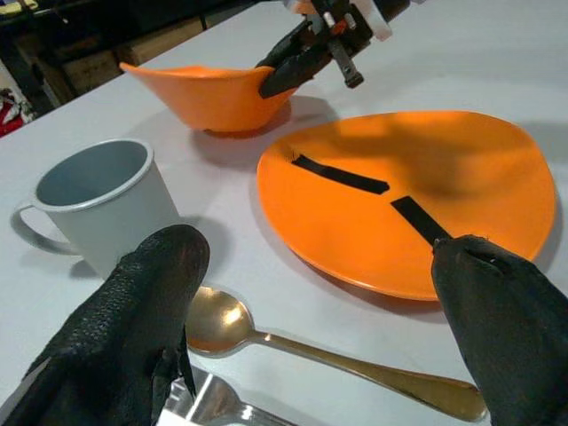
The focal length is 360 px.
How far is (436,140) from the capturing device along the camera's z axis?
333 mm

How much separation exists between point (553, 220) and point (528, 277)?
0.669ft

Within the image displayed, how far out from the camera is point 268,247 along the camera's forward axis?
27.7 centimetres

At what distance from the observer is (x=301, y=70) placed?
0.314m

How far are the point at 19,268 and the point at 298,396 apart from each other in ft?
0.864

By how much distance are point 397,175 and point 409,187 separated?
19mm

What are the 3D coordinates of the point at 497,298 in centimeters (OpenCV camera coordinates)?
(4.3, 1.7, 7.5)

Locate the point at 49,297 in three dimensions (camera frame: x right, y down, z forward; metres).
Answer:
(-0.183, 0.063, 0.276)

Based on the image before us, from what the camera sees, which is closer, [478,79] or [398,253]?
[398,253]

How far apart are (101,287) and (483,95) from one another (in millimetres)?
425

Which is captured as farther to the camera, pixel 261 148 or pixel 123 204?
pixel 261 148

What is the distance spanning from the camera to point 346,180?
1.027 ft

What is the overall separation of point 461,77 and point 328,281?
0.329m

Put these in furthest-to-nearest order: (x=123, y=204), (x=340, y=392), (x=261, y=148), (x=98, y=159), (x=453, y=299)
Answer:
(x=261, y=148) > (x=98, y=159) > (x=123, y=204) > (x=340, y=392) > (x=453, y=299)

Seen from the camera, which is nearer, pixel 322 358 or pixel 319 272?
pixel 322 358

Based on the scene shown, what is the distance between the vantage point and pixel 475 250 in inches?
3.18

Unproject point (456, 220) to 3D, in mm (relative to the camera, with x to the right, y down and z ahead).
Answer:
(121, 4, 262)

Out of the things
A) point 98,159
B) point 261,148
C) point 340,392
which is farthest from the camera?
point 261,148

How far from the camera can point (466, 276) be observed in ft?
0.263

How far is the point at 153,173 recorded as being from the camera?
24.8 cm

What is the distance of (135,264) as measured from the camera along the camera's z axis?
0.239ft

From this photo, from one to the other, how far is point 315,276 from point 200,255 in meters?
0.163

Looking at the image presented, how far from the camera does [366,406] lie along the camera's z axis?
0.183 m
